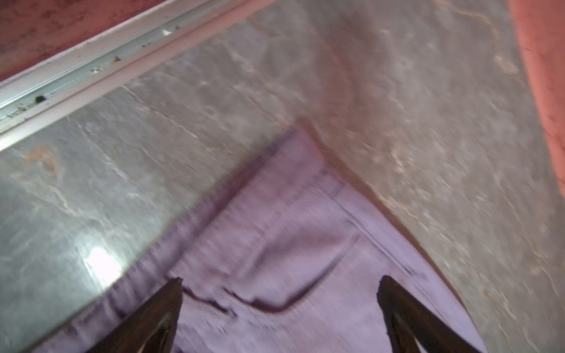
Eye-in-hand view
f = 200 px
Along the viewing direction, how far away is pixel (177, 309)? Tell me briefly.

9.3cm from the camera.

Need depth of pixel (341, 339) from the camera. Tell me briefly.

About 17.0cm from the camera.

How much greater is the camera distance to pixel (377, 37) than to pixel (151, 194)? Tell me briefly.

4.1cm, approximately.

